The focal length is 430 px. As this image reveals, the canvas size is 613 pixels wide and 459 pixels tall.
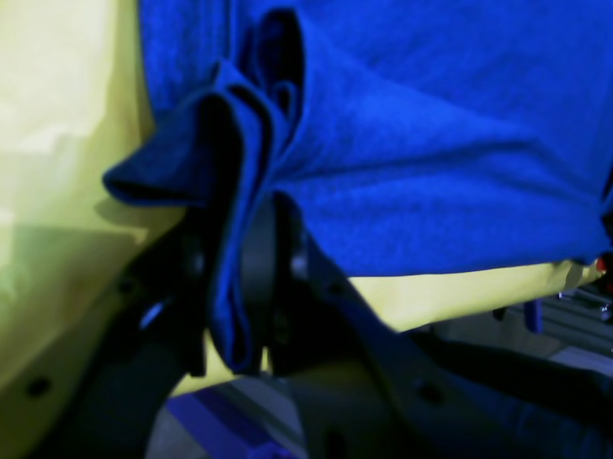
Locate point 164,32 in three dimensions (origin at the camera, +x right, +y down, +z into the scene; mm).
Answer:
(-36, -50, 106)

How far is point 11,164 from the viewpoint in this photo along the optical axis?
9.4 centimetres

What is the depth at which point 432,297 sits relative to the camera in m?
0.26

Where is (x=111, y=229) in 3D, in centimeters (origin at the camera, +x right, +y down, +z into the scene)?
(-5.5, 0.0, 11.5)

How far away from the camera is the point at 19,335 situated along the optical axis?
0.10 meters

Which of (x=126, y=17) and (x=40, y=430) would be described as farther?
(x=126, y=17)

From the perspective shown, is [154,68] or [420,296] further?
[420,296]

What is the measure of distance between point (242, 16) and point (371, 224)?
99mm

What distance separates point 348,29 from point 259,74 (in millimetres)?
50

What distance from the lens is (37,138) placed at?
0.319 feet

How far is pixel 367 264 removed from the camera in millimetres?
190

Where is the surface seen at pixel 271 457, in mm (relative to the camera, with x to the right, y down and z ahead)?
(-27, 174, 317)

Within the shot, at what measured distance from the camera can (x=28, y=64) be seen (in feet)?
0.30

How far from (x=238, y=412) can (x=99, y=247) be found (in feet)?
0.89

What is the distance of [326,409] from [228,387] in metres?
0.30

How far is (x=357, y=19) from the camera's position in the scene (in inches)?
6.21

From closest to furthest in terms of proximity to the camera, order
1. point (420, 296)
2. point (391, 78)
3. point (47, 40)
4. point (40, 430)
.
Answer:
point (40, 430), point (47, 40), point (391, 78), point (420, 296)

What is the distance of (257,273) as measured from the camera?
0.305 ft

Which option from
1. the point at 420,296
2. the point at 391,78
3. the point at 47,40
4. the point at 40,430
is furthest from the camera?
the point at 420,296

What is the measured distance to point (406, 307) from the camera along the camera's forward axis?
240mm

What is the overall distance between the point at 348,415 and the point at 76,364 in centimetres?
4.5

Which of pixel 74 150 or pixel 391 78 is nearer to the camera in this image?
pixel 74 150

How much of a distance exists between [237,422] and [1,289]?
27.3 centimetres
